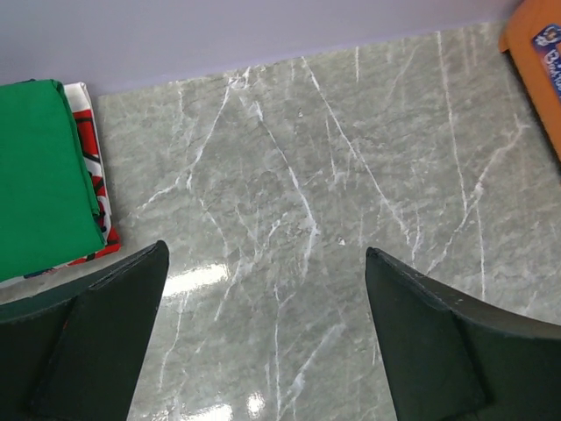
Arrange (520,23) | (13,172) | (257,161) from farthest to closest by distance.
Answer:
(520,23) → (257,161) → (13,172)

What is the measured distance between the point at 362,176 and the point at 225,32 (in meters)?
0.27

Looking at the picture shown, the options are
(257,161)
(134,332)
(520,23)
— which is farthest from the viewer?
(520,23)

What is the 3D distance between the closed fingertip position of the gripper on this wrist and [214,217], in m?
0.32

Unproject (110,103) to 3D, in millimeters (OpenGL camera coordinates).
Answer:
(-236, 154, -477)

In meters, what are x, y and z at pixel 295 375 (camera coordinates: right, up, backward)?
(0.021, -0.206, -0.432)

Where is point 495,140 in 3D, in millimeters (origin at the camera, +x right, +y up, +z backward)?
(343, 114, -538)

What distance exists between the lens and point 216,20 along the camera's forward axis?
41.9cm

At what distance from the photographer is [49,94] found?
386mm

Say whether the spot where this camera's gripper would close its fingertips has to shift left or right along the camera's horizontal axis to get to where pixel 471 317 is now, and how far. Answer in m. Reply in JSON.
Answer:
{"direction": "right", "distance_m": 0.049}

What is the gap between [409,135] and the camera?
52.2 centimetres

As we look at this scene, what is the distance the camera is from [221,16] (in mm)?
414

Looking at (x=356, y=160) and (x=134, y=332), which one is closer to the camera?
(x=134, y=332)

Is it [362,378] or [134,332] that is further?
[362,378]

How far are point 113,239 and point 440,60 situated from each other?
561 millimetres

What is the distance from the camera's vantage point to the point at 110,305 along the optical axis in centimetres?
9.9

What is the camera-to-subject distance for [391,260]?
0.13m

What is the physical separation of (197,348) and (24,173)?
0.914ft

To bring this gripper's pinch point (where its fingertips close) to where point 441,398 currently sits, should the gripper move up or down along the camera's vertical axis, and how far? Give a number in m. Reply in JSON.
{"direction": "down", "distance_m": 0.026}

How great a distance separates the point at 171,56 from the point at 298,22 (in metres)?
0.18

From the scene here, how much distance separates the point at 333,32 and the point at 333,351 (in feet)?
1.48

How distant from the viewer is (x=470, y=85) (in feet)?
1.82

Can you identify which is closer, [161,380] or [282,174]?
[161,380]

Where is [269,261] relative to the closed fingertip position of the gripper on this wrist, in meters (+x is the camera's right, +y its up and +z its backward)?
(-0.007, -0.048, -0.308)

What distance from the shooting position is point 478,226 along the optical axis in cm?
50.5

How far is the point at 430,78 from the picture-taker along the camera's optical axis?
21.53 inches

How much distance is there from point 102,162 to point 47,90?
9.8 cm
